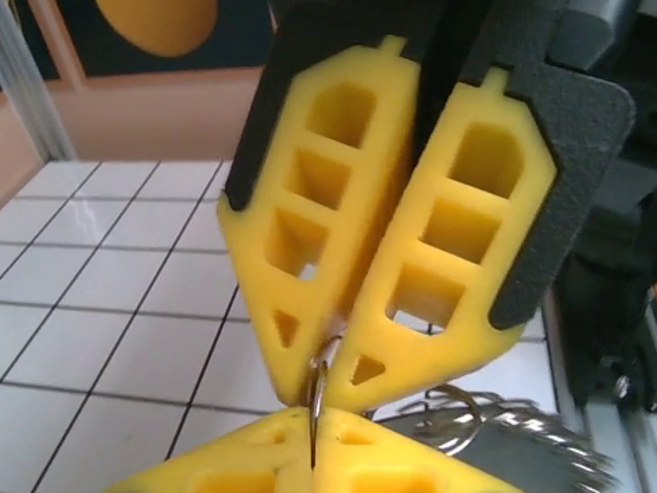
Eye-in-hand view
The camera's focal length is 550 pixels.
What's the z-distance of point (157, 295) from the camera?
Approximately 58.4 cm
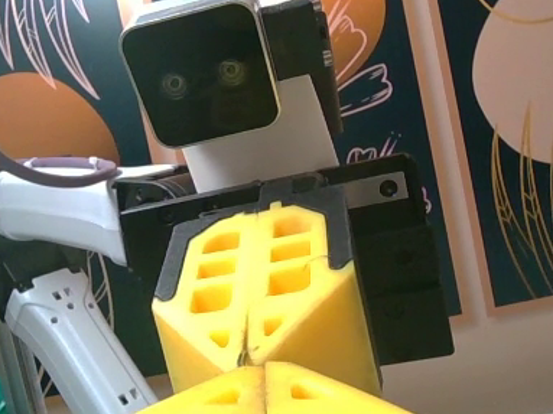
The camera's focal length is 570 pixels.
What's the z-distance of point (117, 251) from the camera?
Approximately 34.7 cm
